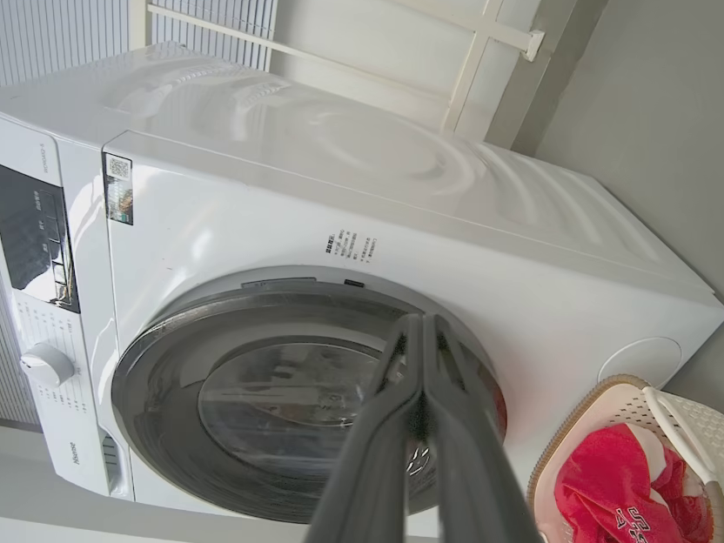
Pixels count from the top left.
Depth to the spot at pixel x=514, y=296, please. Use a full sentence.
The estimated depth of the spot at pixel x=514, y=296 from the camera is 440 millimetres.
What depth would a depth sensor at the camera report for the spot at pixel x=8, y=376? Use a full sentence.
From the lens, the spot at pixel x=8, y=376 is about 1761 millimetres away.
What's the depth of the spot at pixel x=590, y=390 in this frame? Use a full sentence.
The distance between the lens and the spot at pixel x=590, y=390 is 518 millimetres.
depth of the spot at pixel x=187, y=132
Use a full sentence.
The camera is separated from the spot at pixel x=187, y=132 by 444 millimetres.
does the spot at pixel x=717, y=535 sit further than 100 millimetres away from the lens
yes
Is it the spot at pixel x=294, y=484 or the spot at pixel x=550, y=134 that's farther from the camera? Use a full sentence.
Measured from the camera, the farther of the spot at pixel x=294, y=484 and the spot at pixel x=550, y=134 is the spot at pixel x=550, y=134.
